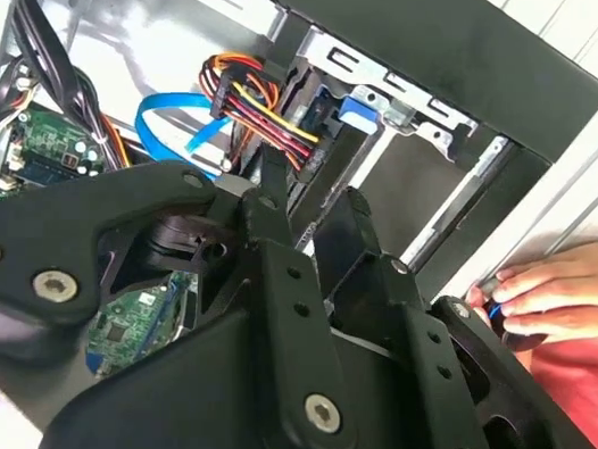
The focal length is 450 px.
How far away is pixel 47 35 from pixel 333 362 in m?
0.197

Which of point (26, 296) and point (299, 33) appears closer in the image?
point (26, 296)

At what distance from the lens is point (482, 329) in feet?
0.373

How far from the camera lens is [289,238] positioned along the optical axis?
0.108m

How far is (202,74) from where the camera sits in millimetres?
201

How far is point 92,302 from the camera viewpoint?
0.065 metres

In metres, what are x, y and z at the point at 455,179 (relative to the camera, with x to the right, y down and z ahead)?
(0.075, -0.022, 0.220)

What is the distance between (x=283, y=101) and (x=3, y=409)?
8.11 inches

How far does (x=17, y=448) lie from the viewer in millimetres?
60

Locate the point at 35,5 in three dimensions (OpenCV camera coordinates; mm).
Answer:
(-112, -93, 183)

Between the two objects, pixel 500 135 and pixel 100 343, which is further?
pixel 100 343

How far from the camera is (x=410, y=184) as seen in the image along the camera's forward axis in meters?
0.277

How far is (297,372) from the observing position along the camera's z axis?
0.220 ft

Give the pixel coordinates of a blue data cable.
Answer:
(172, 130)

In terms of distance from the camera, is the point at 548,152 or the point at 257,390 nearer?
the point at 257,390

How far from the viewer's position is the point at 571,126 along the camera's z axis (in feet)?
0.623

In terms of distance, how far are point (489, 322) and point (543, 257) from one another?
0.087 m

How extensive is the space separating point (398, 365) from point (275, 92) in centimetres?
18.7
